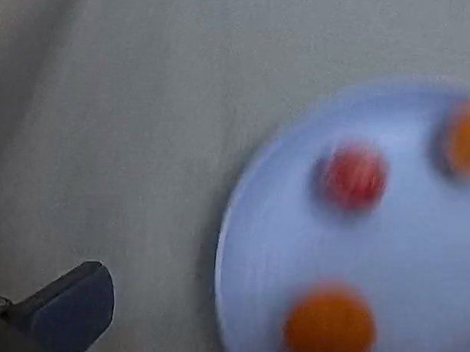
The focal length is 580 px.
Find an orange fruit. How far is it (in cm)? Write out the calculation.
Pixel: (329, 326)
Edge pixels: (283, 331), (375, 322)
Span in the image = sqrt((375 - 283)^2 + (331 - 322)^2) = 92 px
Actual span: about 3.8 cm
Depth = focal length * actual span / span in the image = 580 * 3.8 / 92 = 24.0 cm
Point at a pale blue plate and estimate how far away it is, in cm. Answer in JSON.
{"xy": [424, 253], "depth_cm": 26.8}
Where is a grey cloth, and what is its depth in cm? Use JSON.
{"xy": [89, 86], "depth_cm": 31.5}
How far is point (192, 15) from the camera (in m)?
0.36
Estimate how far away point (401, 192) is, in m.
0.28
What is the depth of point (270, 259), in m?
0.26
